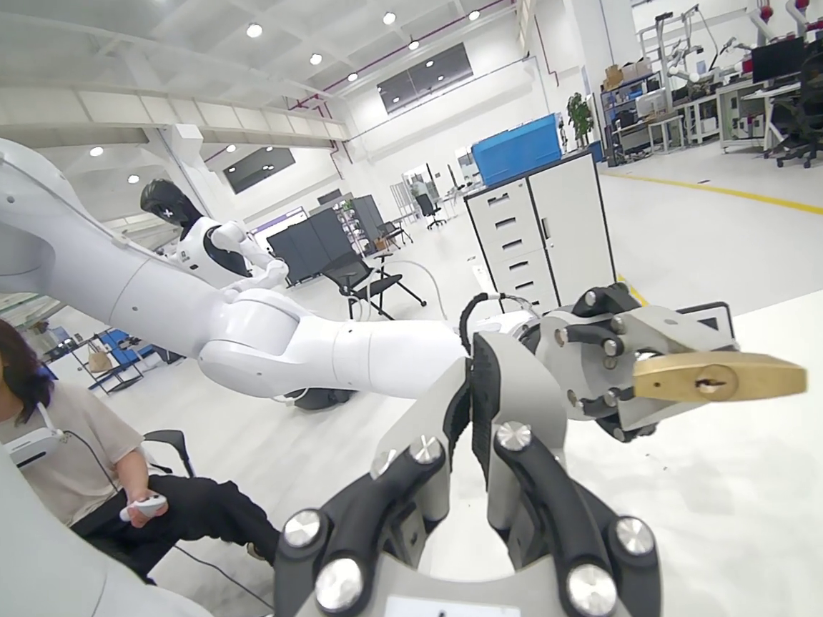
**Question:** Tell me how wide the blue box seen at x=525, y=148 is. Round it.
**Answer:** 0.2m

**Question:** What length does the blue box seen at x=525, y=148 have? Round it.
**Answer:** 0.4m

